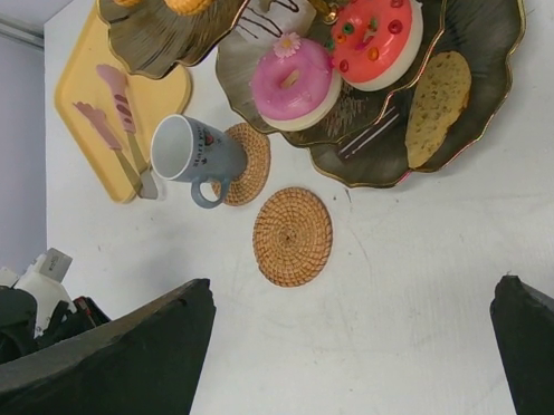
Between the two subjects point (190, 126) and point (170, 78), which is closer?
point (190, 126)

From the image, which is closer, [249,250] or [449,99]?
[449,99]

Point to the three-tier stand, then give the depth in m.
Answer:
(485, 25), 0.382 m

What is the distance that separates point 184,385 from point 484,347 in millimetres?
322

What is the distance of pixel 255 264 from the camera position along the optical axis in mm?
559

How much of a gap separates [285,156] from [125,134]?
302 millimetres

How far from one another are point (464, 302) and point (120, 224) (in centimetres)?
52.6

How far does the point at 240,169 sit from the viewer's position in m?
0.57

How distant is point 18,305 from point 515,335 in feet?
1.31

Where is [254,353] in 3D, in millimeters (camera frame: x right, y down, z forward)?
(-24, 164, 545)

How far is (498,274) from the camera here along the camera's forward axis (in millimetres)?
374

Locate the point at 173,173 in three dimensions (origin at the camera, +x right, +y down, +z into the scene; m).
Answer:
(-0.107, -0.035, 0.538)

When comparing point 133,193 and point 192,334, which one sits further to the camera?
point 133,193

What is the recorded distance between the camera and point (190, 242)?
63.8cm

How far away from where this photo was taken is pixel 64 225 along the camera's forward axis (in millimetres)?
852

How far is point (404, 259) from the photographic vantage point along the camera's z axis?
434 millimetres

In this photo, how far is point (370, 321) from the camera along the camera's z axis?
0.45m

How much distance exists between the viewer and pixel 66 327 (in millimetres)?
488

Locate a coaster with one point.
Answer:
[248,170]
